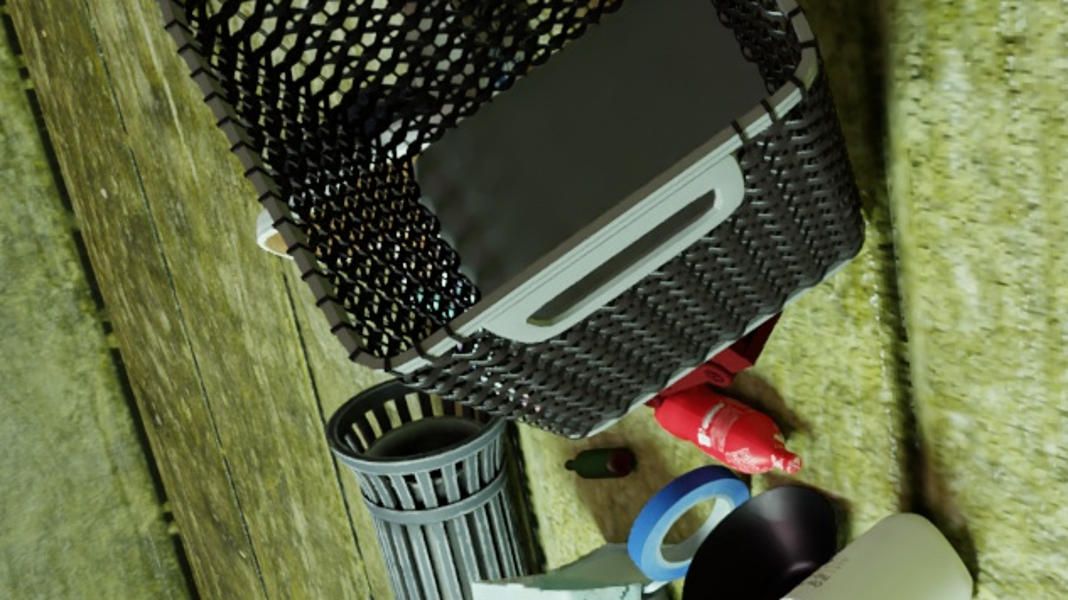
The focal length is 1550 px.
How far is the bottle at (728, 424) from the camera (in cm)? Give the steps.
Opposite edges: (663, 398), (799, 471)
Actual size ≈ 10.4 cm
Size in the image = √((799 - 663)² + (471 - 398)²) = 154 px
Distance from the camera = focal length · actual size / size in the image = 1550 · 10.4 / 154 = 104.7 cm
